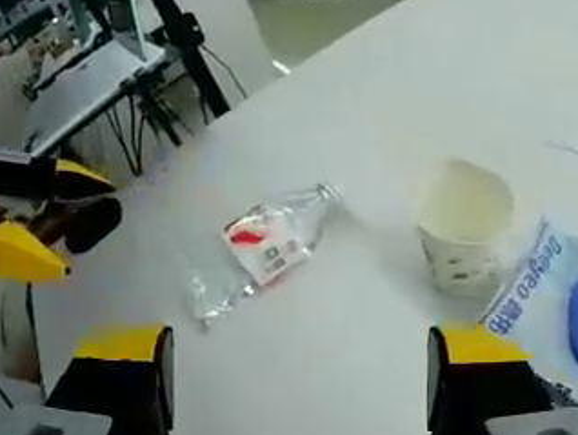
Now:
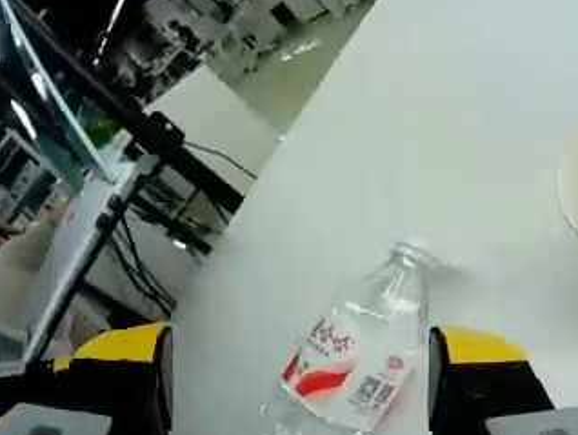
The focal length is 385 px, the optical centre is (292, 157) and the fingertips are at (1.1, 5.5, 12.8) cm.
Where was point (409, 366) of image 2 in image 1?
[301, 256]
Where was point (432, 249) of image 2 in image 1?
[343, 195]
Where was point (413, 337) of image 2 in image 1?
[309, 241]
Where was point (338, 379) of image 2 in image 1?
[257, 239]
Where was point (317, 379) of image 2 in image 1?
[244, 235]
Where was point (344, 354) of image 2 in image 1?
[265, 225]
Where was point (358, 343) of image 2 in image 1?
[276, 223]
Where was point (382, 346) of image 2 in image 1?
[288, 234]
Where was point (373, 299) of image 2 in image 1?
[294, 208]
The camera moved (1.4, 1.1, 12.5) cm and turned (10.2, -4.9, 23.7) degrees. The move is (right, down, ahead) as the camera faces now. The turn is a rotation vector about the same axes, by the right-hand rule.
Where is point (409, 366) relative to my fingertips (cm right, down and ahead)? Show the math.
Match in image 1: (301, 256)
Lens distortion: too large to triangulate
Estimated depth: about 17.6 cm
Right of the camera: about 6.3 cm
Down from the camera: about 11.2 cm
From the fingertips = (right, down, depth) - fingertips = (6.3, 11.2, 17.6) - (1.1, 5.5, 12.8) = (5.2, 5.7, 4.8) cm
Would the fingertips close on that exact spot? no
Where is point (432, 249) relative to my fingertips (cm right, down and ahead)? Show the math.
Match in image 1: (343, 195)
Lens distortion: too large to triangulate
Estimated depth: about 24.2 cm
Right of the camera: about 9.4 cm
Down from the camera: about 6.2 cm
From the fingertips = (right, down, depth) - fingertips = (9.4, 6.2, 24.2) - (1.1, 5.5, 12.8) = (8.3, 0.7, 11.4) cm
Would the fingertips close on that exact spot? no
